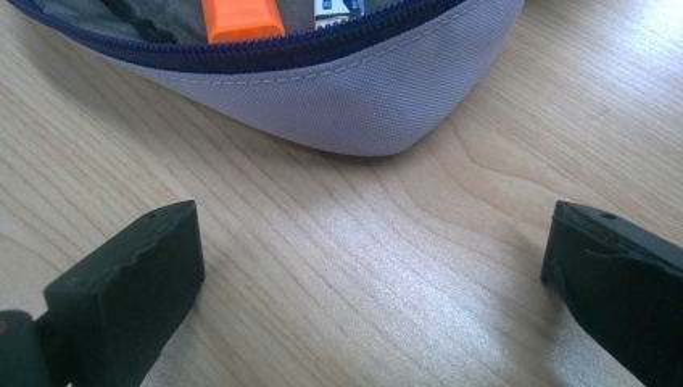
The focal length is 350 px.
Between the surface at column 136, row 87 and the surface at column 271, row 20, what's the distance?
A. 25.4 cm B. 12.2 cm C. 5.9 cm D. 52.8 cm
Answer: C
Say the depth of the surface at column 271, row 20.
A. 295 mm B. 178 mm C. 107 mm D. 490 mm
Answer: C
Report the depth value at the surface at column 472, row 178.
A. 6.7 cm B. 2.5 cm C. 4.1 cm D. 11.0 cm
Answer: D
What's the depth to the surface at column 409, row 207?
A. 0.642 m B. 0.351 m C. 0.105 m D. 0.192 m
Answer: C
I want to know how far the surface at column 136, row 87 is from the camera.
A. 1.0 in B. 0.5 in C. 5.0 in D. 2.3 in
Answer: C
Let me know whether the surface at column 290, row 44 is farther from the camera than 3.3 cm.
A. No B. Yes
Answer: B
